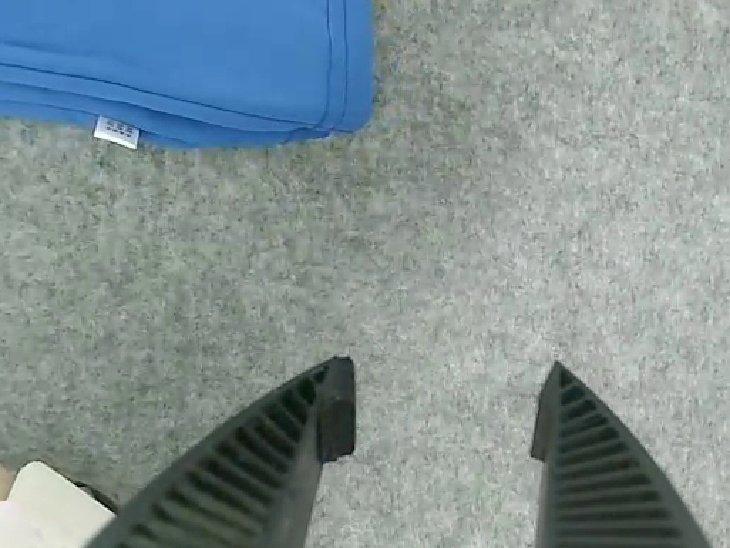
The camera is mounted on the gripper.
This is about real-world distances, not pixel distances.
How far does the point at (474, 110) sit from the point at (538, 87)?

1.5 in

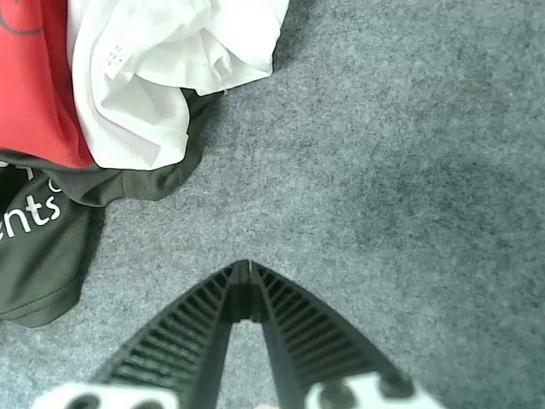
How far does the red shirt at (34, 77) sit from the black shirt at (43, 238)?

4.2 in

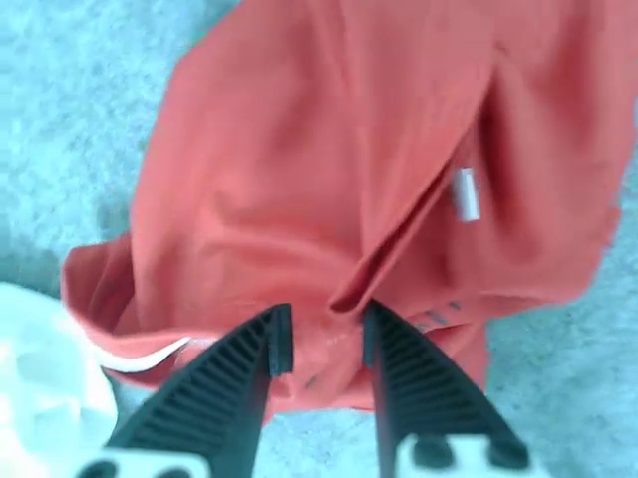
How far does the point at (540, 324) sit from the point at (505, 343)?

0.7 in

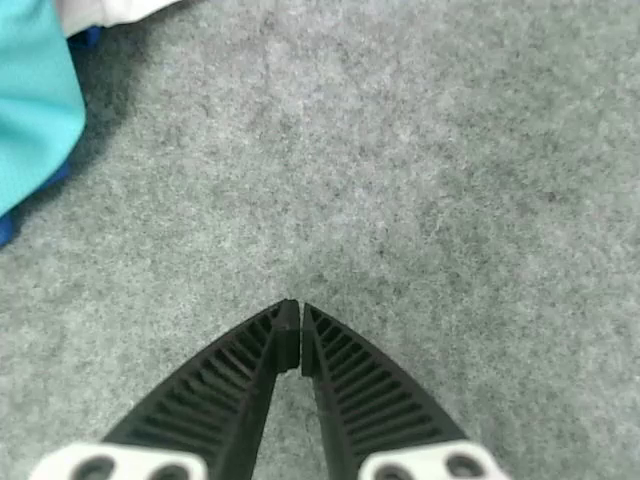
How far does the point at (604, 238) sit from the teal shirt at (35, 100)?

6.9 in

